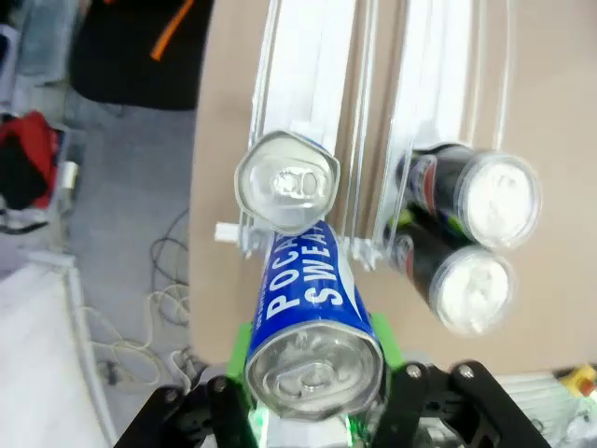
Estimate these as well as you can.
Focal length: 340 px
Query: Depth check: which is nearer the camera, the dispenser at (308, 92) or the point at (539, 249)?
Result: Pretty sure it's the dispenser at (308, 92).
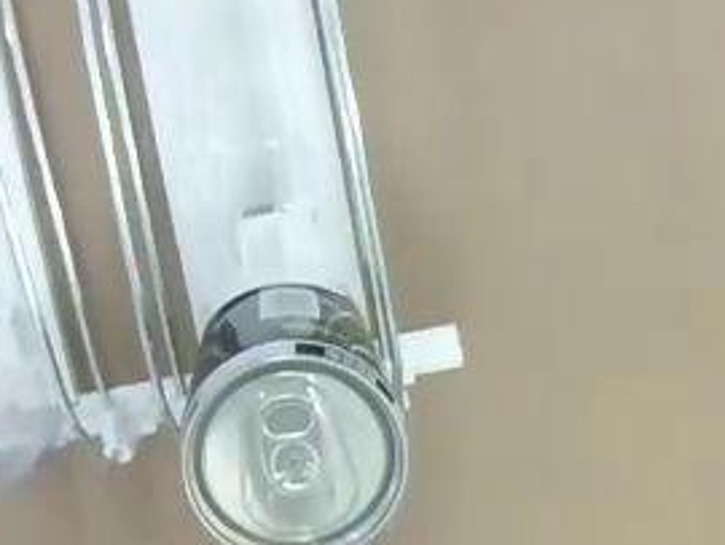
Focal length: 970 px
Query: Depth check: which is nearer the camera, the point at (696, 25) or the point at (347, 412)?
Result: Pretty sure it's the point at (347, 412).
